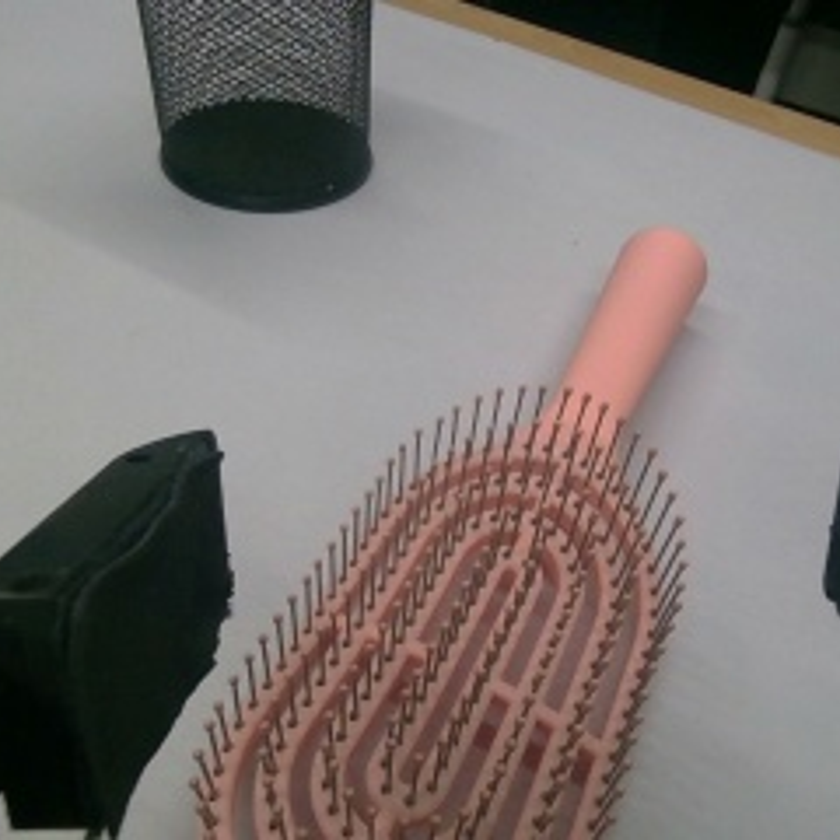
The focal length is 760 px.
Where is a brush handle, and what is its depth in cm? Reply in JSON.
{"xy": [659, 274], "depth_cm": 23.2}
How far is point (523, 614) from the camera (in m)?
0.164
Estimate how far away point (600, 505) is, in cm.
17.9
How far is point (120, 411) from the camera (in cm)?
20.8
